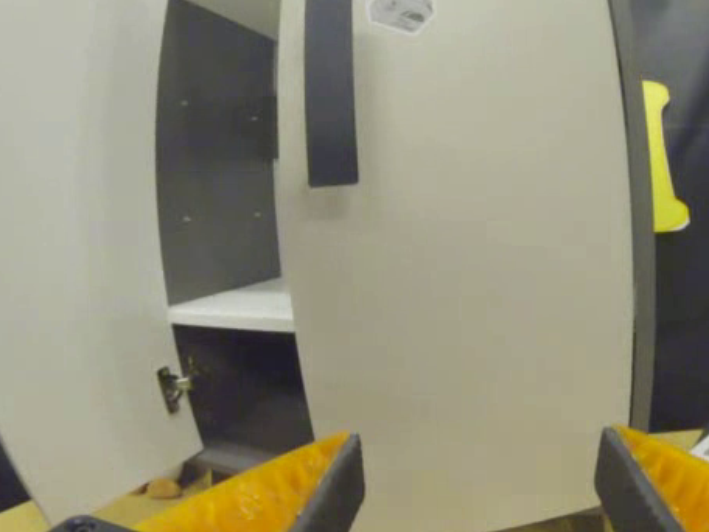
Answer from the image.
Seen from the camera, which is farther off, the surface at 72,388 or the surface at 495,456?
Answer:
surface at 72,388
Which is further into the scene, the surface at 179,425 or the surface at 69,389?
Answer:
surface at 179,425
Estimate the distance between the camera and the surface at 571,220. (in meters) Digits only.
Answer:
0.317
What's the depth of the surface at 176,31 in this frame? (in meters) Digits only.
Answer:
0.520
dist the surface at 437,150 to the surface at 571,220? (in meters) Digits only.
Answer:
0.109
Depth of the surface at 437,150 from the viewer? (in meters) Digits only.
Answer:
0.311
